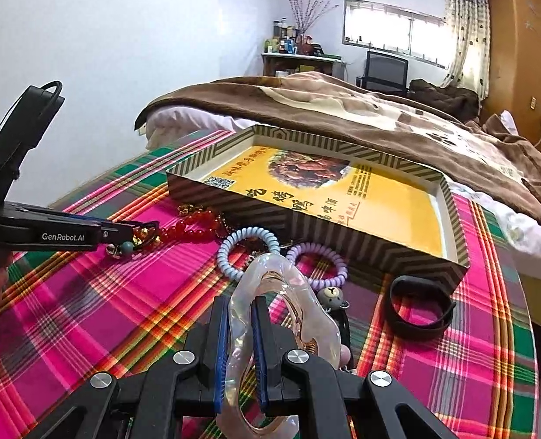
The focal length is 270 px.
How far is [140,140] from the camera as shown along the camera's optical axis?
145.6cm

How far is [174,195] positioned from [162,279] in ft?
0.403

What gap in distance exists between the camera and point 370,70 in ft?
7.268

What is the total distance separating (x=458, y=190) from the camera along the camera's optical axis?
51.4cm

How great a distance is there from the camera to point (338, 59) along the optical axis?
7.612 feet

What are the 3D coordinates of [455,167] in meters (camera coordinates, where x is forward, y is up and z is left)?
(0.664, 0.165, -0.565)

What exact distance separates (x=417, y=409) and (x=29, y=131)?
0.215 m

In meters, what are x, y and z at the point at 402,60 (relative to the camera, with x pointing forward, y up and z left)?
(2.034, 1.534, -1.315)

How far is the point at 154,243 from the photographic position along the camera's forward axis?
22.7cm

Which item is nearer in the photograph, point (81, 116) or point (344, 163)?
point (344, 163)

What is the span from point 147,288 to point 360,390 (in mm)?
179

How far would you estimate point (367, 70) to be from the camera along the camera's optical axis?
222.7 centimetres

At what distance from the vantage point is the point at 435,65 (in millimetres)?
1946

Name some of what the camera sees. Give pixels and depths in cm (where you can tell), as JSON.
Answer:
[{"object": "translucent pearly hair clip", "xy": [283, 294], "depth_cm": 11.9}, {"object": "black band", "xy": [418, 307]}]

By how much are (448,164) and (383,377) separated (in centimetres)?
81.2

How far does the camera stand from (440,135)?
963 millimetres

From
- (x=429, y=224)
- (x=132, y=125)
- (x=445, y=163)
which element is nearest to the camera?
(x=429, y=224)

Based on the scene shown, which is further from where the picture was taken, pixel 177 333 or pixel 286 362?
pixel 177 333
